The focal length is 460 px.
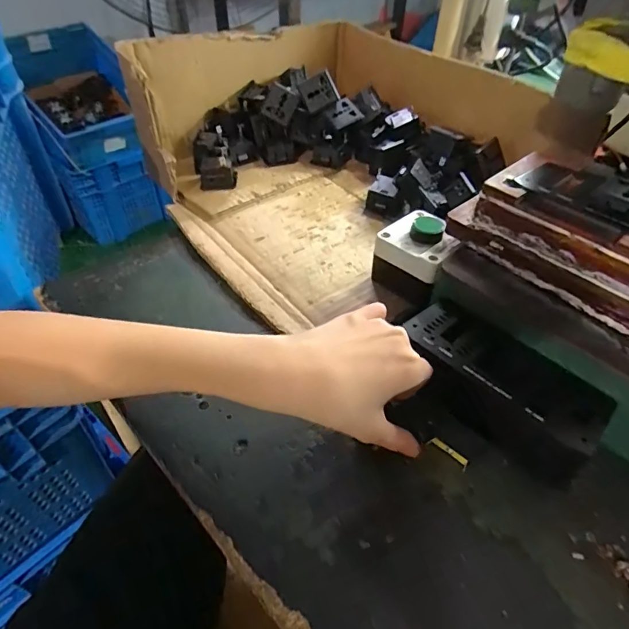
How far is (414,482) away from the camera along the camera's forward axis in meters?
0.307

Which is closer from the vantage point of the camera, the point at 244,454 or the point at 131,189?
the point at 244,454

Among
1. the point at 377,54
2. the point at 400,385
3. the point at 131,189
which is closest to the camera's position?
the point at 400,385

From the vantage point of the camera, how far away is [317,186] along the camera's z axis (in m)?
0.553

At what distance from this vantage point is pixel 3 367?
27.1cm

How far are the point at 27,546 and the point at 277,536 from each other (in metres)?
0.561

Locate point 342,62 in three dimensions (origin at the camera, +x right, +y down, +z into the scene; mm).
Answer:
(39, -351, 638)

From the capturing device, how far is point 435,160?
538 millimetres

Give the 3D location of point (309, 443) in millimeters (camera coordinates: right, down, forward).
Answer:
(-4, 93, 329)

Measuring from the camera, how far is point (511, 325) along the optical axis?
0.348m

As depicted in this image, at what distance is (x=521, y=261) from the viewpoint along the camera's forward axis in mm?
355

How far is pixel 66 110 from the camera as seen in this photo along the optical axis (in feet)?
4.985

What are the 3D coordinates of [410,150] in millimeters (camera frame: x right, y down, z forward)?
(115, -199, 552)

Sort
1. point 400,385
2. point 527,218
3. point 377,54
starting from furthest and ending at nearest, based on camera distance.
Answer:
point 377,54 → point 527,218 → point 400,385

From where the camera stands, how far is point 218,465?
314 mm

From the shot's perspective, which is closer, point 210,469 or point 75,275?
point 210,469

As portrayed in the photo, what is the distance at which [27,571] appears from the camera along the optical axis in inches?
25.47

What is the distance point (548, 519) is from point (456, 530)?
61mm

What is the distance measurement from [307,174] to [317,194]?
0.041 m

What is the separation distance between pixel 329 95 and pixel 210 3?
3.948 feet

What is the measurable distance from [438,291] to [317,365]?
0.532ft

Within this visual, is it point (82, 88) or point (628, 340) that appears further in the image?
point (82, 88)

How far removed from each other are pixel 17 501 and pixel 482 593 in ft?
1.940
